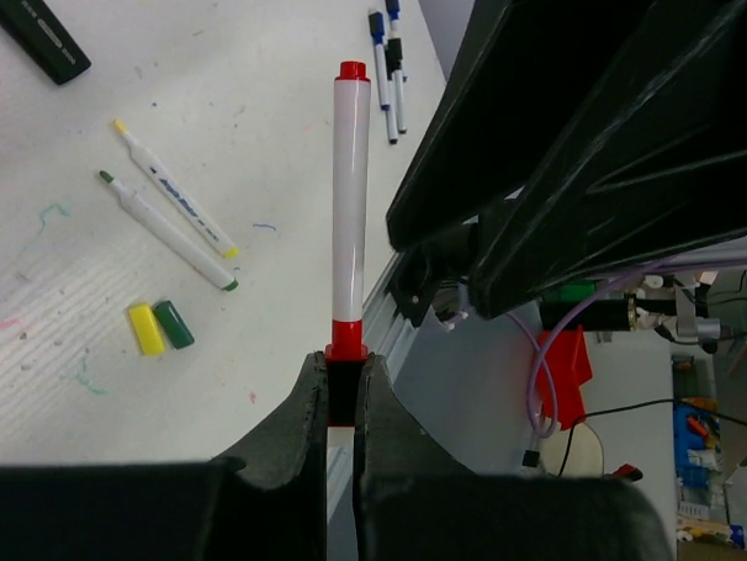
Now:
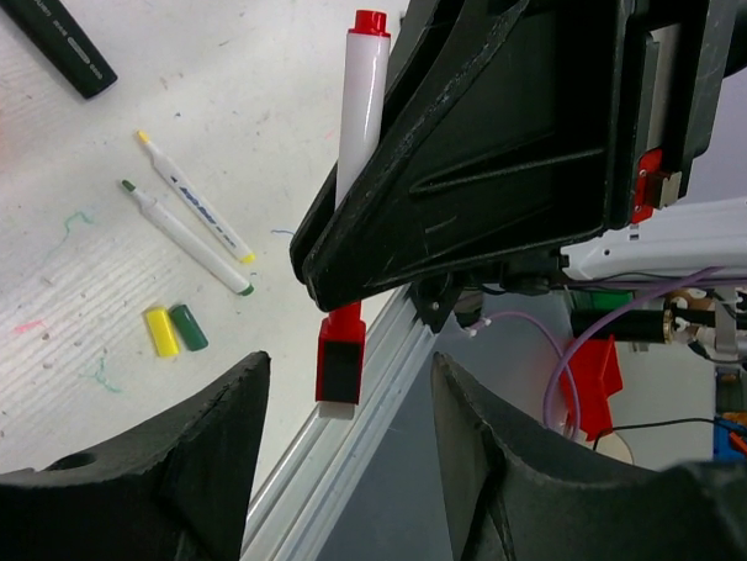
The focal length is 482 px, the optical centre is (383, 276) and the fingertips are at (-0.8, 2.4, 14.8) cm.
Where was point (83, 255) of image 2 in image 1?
[60, 250]
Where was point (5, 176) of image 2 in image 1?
out of view
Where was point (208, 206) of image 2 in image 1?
[189, 198]
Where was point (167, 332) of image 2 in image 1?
[151, 329]
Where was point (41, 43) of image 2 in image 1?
[8, 25]
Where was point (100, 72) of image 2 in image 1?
[73, 56]
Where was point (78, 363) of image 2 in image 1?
[58, 363]
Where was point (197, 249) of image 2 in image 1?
[180, 243]
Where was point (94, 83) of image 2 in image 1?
[67, 68]
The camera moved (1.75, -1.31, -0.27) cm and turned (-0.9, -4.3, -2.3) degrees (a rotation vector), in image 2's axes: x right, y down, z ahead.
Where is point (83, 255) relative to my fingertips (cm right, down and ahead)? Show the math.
Match in image 1: (60, 250)
Lens distortion: small
With the camera's turn undone = (60, 250) rotated by (0.9, 4.3, 2.3) degrees = (111, 232)
Parallax in x = 111 - 83 = 28 px
Pixels from centre = 111 - 383 = -272 px
Depth = (focal length × move right - pixels from centre × move ahead) / parallax = (482 × 1.75 - (-272) × (-0.27)) / 28 = (843.5 - 73.44) / 28 = 770.06 / 28 = 27.5 cm
Right of the camera ≈ -17.4 cm
Down from the camera ≈ -1.2 cm
From the fingertips = (right, down, depth) - fingertips = (-17.4, -1.2, 27.5) - (-0.8, 2.4, 14.8) = (-16.6, -3.6, 12.7) cm
Would the fingertips close on that exact spot? no
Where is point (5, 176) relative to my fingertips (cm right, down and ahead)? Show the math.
Match in image 1: out of view, so can't triangulate
Estimated depth ≈ 24.1 cm
Right of the camera ≈ -19.2 cm
Down from the camera ≈ -5.0 cm
From the fingertips = (right, down, depth) - fingertips = (-19.2, -5.0, 24.1) - (-0.8, 2.4, 14.8) = (-18.4, -7.4, 9.3) cm
Would the fingertips close on that exact spot? no
